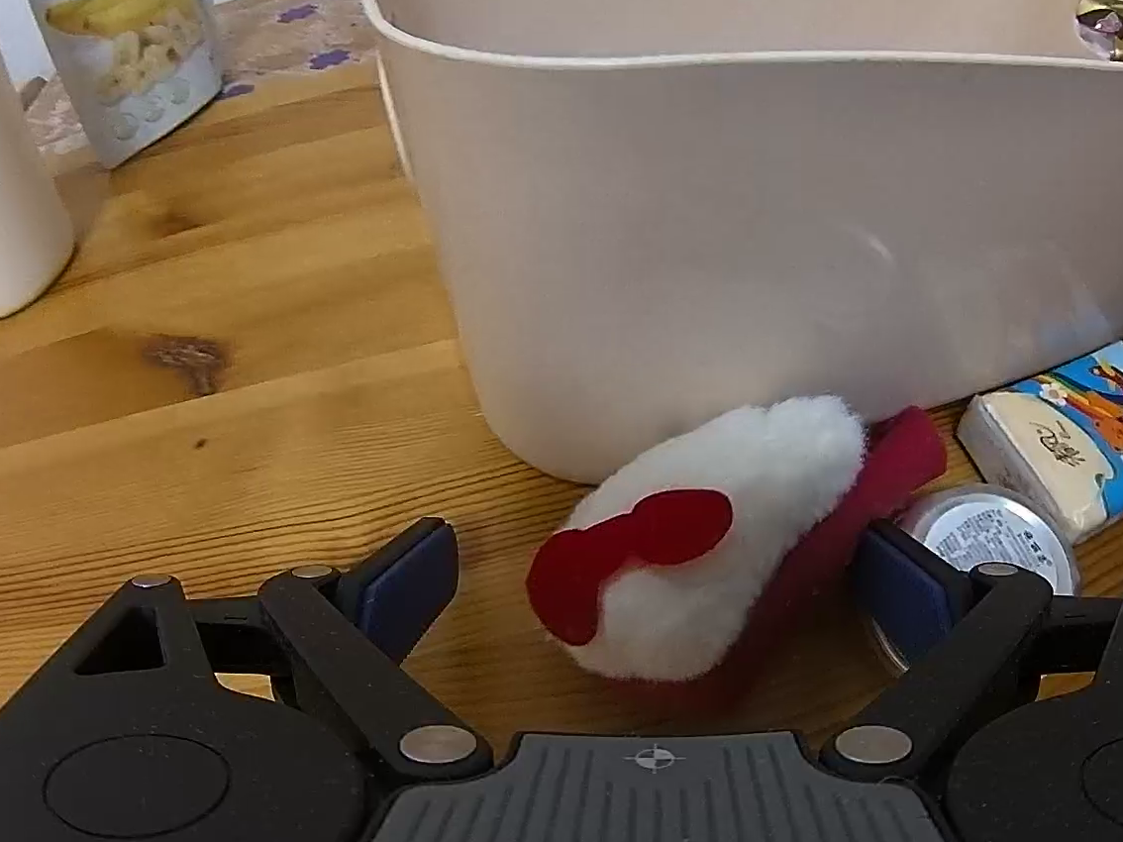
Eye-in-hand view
is the red-and-white plush toy over 30 mm wide Answer: Yes.
Between the red-and-white plush toy at (677, 573) and the beige bin at (744, 126), how far is it? Tell me briefly. Answer: About 68 mm, straight-line.
Give me the depth of the red-and-white plush toy. Tell me briefly. Answer: 113 mm or so.
